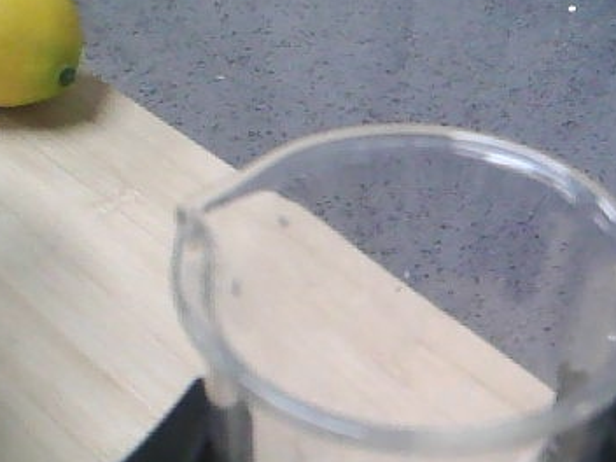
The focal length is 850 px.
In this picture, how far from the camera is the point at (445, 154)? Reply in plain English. 0.110 metres from the camera.
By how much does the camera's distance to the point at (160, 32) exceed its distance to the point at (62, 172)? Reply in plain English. Depth difference is 0.125 metres.
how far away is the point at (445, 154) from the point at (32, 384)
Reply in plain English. Just about 0.195 metres.
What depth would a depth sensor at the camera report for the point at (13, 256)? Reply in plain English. 0.308 metres from the camera.
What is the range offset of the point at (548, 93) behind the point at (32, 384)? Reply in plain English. About 0.173 metres further away.
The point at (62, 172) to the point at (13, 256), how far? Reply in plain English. Best guess: 0.048 metres.
